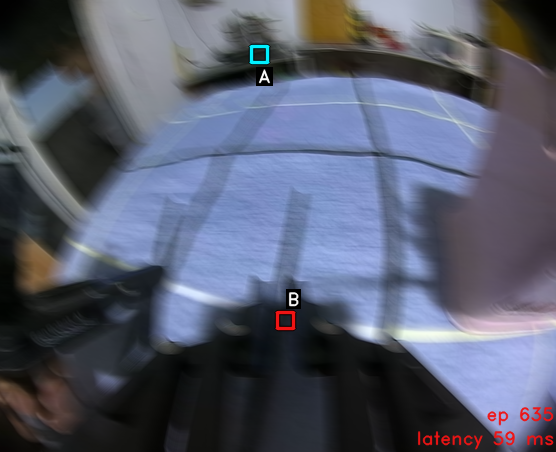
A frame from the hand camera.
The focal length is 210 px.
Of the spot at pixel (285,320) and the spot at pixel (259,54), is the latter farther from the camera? Yes
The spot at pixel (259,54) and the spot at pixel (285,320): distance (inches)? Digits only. 47.2
